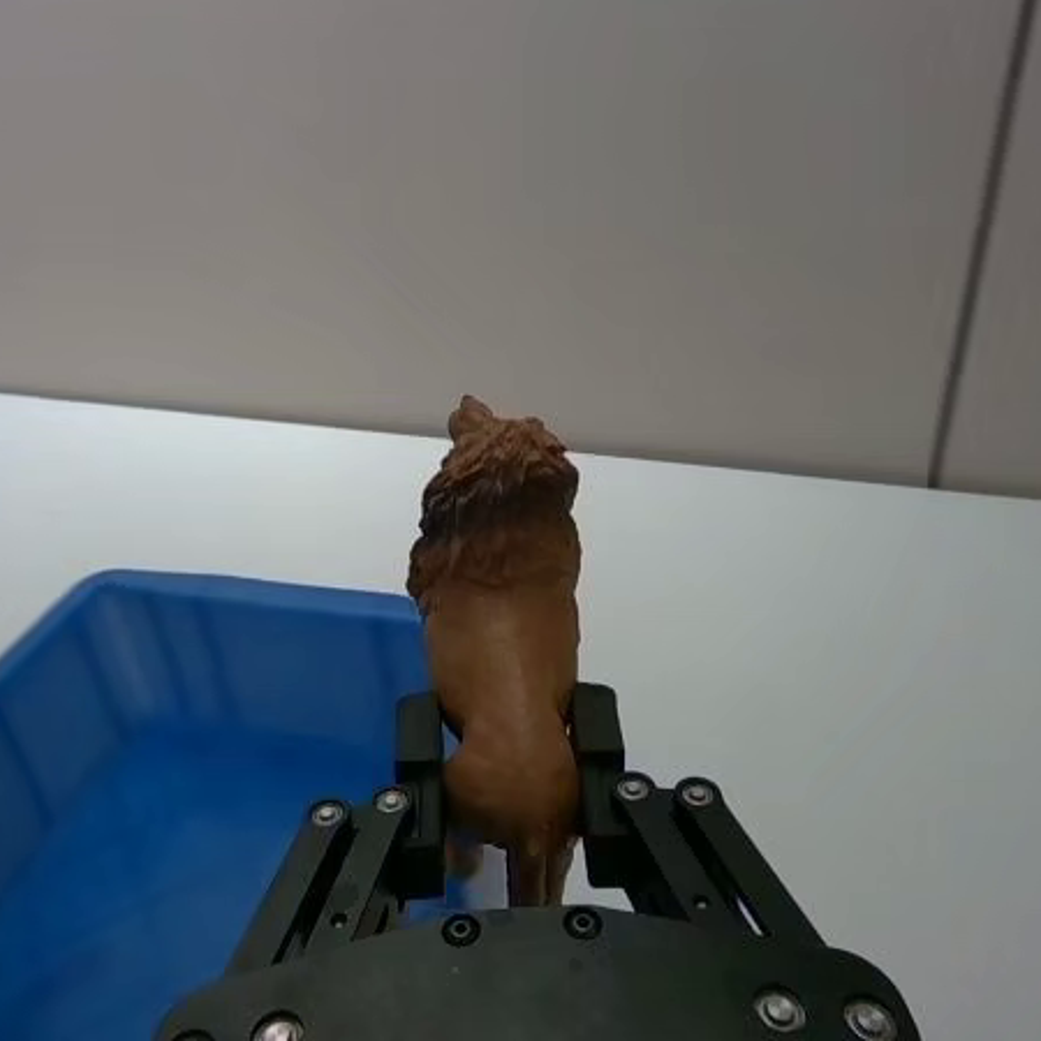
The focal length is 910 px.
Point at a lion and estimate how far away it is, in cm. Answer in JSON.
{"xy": [503, 604], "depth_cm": 16.7}
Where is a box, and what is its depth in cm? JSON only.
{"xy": [19, 764], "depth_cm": 32.1}
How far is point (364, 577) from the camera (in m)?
0.47
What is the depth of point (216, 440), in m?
0.61
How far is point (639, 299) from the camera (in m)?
0.51
